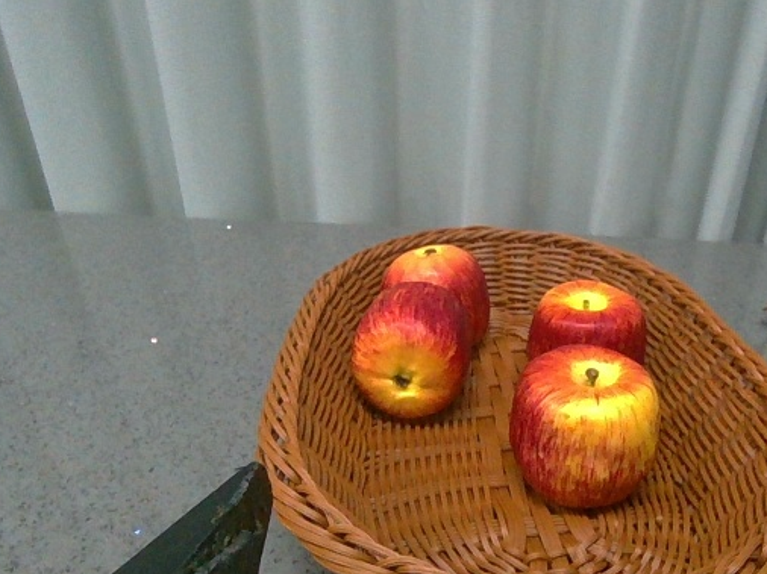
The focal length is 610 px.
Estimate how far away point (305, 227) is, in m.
0.649
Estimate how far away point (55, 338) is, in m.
0.428
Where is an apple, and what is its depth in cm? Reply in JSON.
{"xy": [584, 426], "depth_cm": 25.2}
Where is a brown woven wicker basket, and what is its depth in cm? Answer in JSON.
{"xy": [422, 514], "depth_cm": 27.5}
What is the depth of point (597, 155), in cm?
63.2
